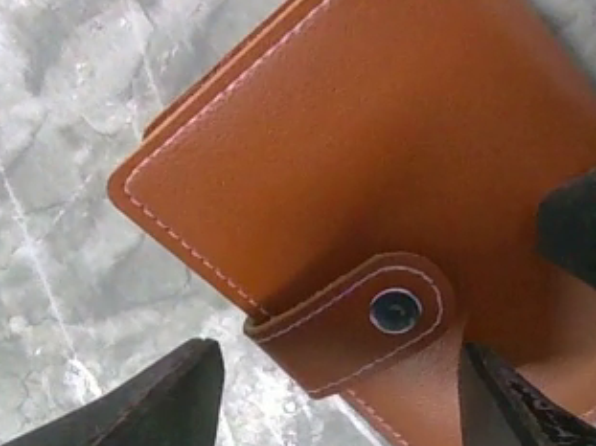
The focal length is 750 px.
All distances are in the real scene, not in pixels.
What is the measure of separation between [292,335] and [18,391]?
74 mm

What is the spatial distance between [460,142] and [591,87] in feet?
0.089

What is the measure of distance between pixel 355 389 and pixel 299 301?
0.93 inches

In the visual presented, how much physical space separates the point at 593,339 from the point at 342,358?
0.165 ft

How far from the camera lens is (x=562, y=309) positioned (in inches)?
5.61

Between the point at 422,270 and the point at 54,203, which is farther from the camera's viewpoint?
the point at 54,203

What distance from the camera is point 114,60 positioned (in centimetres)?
14.8

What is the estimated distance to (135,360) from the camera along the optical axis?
17.2 centimetres

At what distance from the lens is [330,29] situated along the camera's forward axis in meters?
0.127

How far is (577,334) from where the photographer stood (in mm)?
144

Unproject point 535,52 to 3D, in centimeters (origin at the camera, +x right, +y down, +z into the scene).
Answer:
(4.1, -3.0, 12.9)

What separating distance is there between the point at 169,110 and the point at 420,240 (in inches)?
2.01

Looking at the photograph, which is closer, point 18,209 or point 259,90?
point 259,90

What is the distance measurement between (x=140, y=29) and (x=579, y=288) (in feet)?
0.318

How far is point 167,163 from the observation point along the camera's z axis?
0.445 ft

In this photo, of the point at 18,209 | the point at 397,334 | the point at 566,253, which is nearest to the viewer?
the point at 566,253

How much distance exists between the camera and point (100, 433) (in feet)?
0.311

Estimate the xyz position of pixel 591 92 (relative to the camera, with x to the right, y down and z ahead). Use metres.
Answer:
(0.053, -0.024, 0.134)

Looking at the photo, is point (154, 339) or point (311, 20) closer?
point (311, 20)

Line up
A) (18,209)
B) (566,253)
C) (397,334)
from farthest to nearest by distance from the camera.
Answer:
(18,209), (397,334), (566,253)

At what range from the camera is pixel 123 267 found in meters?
0.164

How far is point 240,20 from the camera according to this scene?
0.471 feet

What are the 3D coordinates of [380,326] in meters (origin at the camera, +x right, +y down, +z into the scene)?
(0.016, 0.019, 0.139)
